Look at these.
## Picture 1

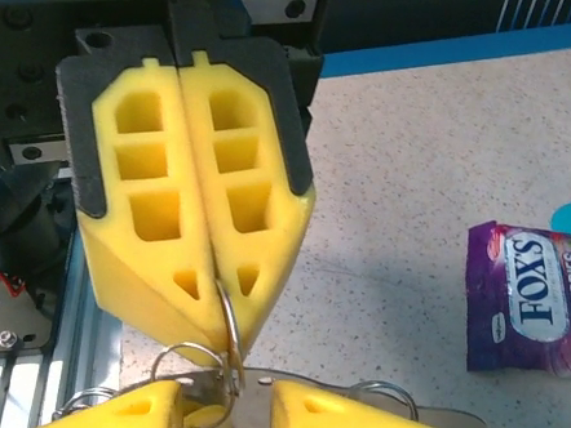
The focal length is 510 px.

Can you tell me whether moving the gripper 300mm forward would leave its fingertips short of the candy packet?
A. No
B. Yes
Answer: A. No
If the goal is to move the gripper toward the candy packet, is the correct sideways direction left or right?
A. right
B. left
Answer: A. right
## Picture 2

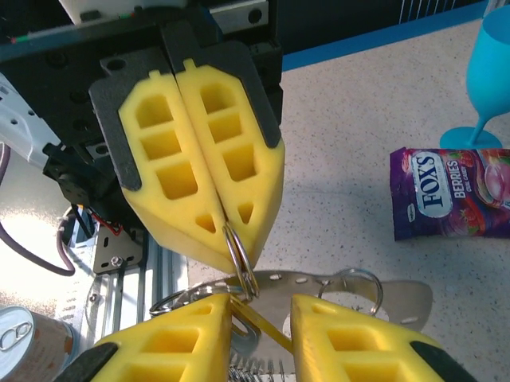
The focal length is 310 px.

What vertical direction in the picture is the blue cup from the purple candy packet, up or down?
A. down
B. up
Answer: B. up
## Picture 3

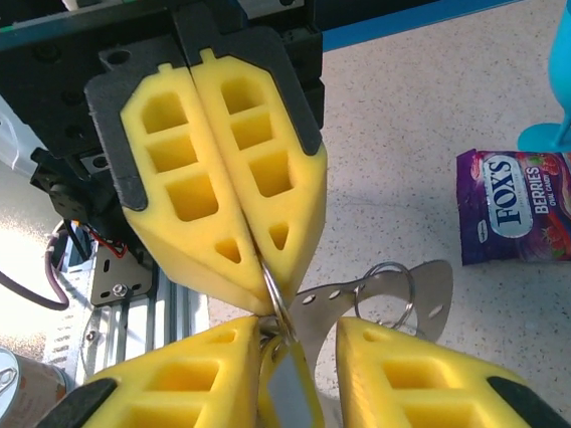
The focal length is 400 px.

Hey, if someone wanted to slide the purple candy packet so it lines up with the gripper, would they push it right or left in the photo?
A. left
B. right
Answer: A. left
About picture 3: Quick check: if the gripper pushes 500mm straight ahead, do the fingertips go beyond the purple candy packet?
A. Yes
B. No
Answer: A. Yes
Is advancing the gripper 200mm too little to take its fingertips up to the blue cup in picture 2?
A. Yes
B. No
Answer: A. Yes
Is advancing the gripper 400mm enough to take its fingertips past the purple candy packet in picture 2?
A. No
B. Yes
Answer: B. Yes
